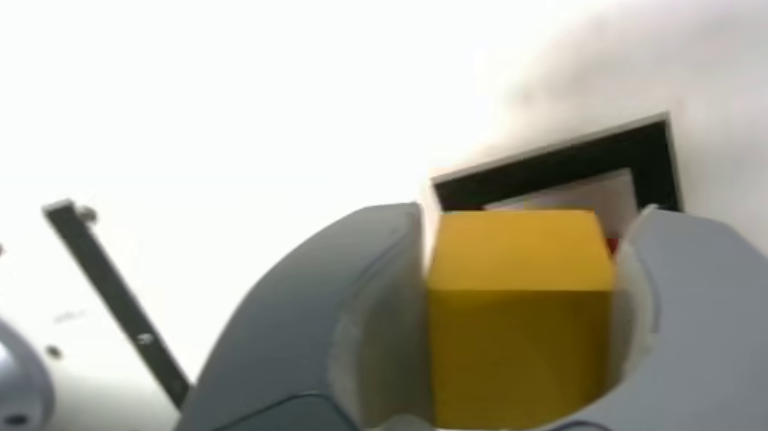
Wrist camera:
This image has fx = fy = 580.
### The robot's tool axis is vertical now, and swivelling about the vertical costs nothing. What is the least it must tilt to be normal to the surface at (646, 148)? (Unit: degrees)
0

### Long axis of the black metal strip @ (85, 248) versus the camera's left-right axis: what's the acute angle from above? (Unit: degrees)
68

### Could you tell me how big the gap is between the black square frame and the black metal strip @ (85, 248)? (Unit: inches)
7

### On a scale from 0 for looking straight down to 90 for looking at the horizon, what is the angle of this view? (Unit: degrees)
26

